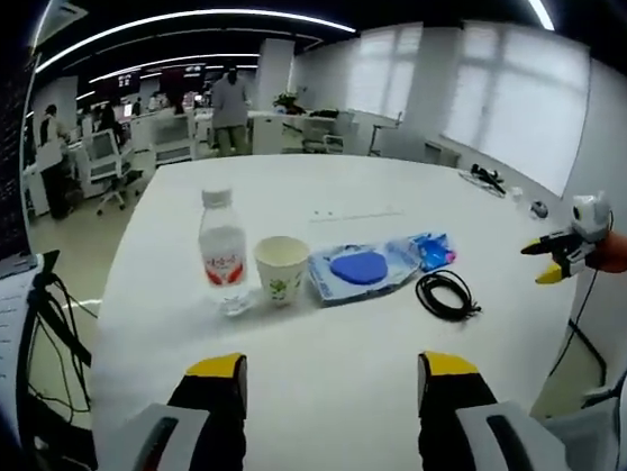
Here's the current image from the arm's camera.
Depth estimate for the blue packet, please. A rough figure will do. 20 in
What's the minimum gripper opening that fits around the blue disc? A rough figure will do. 4 in
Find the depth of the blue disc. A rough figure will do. 16 in
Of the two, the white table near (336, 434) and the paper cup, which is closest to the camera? the white table
